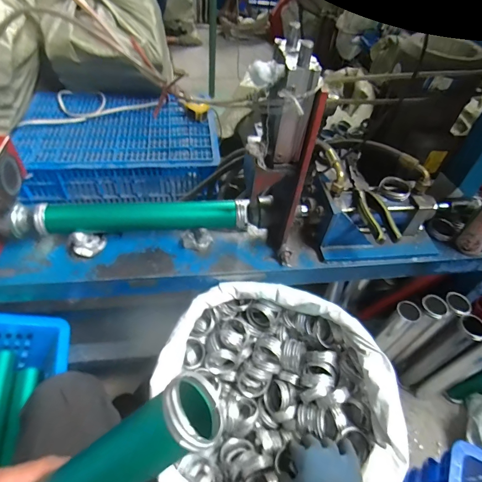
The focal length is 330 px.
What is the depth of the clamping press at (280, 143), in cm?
54.0
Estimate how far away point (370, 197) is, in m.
0.620
